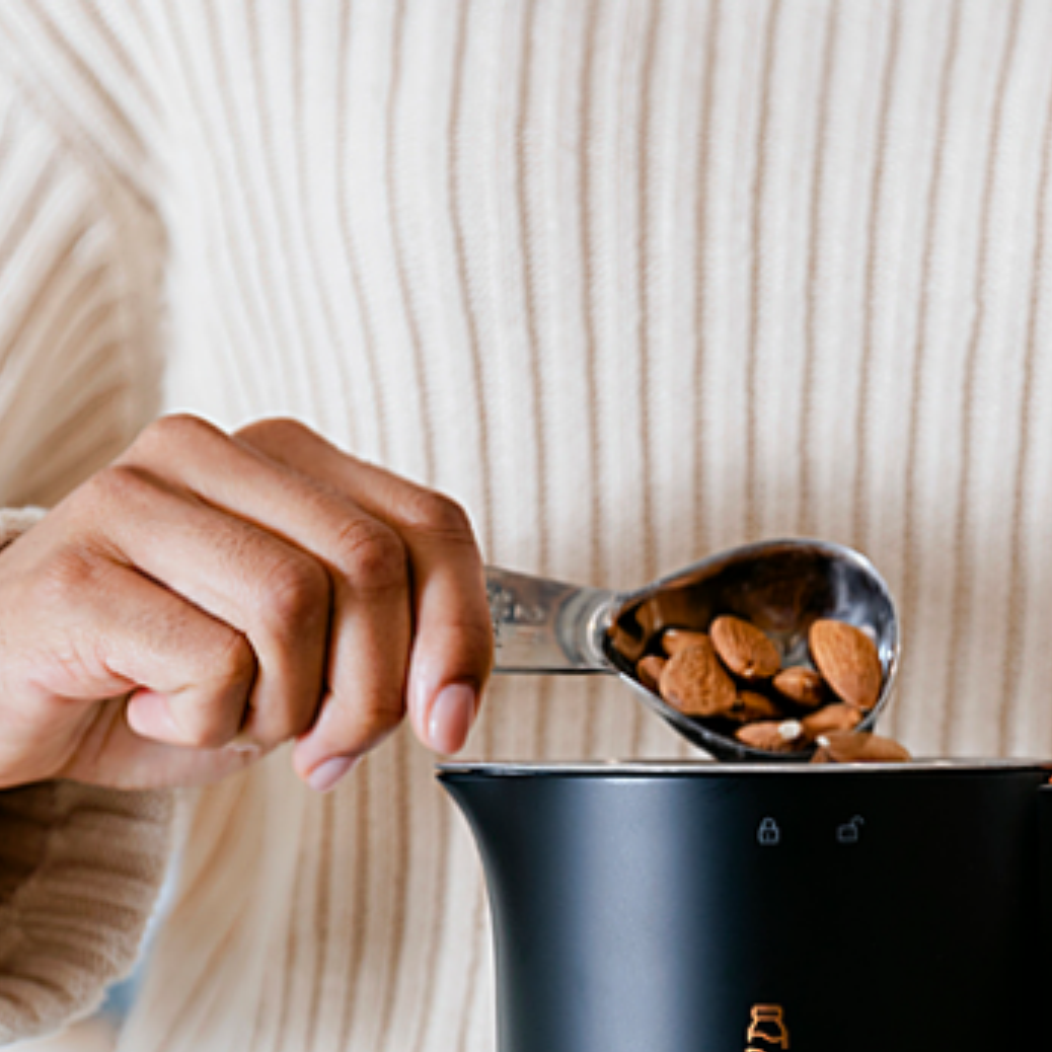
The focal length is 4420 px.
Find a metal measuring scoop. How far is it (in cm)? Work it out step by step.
Location: (691, 606)
Opposite edges: (494, 633), (892, 609)
Apparent size = √((892 − 494)² + (633 − 609)²) = 399 px
Actual size ≈ 9.3 cm
Depth = focal length × actual size ÷ apparent size = 4420 × 9.3 ÷ 399 = 103.0 cm
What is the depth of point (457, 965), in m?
1.121
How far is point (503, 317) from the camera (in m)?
1.113
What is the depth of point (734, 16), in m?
1.109
